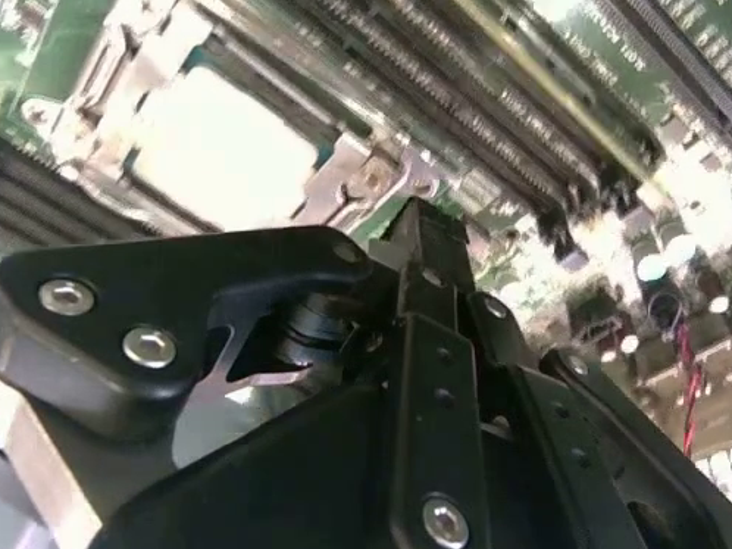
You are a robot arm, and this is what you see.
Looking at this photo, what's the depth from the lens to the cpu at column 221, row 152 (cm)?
Its depth is about 16 centimeters.
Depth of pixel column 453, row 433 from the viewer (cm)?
Depth: 8 centimeters.
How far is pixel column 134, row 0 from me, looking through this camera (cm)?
Roughly 14 centimeters.
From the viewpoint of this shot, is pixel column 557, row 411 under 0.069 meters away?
no
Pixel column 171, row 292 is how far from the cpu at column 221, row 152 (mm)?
Close to 84 millimeters.
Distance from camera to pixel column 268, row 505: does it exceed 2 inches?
yes
